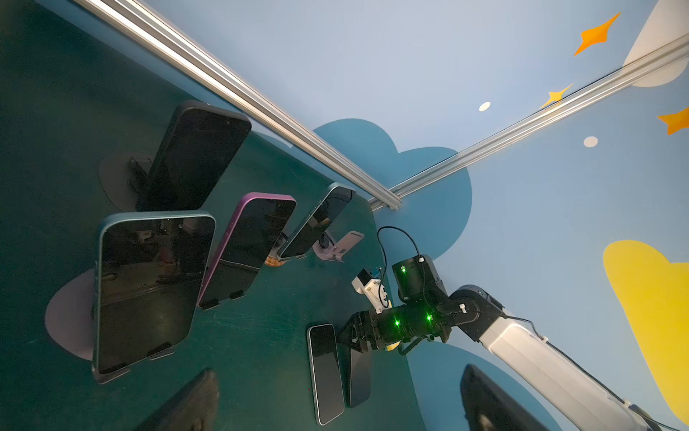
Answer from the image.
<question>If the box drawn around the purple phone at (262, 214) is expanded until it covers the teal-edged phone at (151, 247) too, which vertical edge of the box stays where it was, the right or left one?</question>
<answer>right</answer>
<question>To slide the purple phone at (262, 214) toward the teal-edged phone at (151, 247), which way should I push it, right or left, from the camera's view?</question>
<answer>left</answer>
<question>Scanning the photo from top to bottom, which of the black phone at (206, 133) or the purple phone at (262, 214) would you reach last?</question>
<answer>the purple phone</answer>
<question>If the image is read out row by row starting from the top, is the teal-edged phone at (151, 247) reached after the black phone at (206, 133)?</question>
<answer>yes</answer>
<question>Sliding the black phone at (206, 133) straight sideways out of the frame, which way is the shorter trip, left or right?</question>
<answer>left</answer>
